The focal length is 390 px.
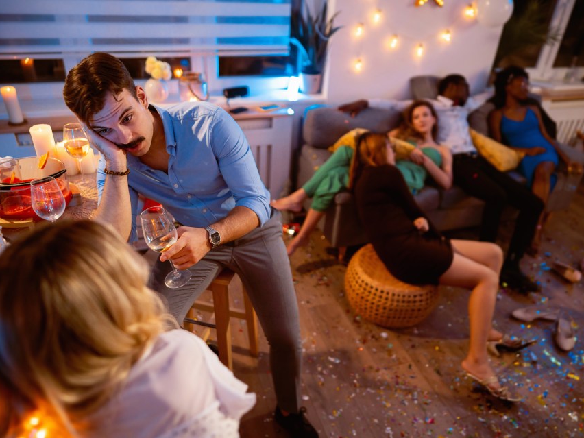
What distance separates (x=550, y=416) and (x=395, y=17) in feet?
9.02

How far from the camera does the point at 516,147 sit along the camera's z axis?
3055 mm

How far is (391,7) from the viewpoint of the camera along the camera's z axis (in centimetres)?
294

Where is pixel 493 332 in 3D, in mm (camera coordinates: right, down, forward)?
(1052, 595, 2044)

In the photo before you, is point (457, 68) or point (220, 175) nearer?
point (220, 175)

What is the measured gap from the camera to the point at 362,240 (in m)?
2.57

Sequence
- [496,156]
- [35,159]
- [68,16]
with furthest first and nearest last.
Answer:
[496,156] > [68,16] > [35,159]

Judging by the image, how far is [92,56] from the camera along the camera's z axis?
3.73 ft

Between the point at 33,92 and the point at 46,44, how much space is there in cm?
36

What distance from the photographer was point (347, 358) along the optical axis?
1937 millimetres

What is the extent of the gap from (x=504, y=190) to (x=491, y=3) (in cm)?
138

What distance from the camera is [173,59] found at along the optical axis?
2.87 metres

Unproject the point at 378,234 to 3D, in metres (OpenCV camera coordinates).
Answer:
(0.43, 0.08, 1.95)

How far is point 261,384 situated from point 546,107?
148 inches

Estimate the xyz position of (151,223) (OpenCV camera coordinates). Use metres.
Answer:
(-0.41, 0.01, 1.13)

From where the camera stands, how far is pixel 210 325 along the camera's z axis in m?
1.61

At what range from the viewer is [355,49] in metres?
3.01

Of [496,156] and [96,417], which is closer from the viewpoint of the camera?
[96,417]

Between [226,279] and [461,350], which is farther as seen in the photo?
[461,350]

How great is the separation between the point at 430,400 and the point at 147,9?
9.13 ft

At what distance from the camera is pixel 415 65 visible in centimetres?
326

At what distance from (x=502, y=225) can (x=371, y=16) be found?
1.94m

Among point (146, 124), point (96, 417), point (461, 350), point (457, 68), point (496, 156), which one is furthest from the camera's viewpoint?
point (457, 68)
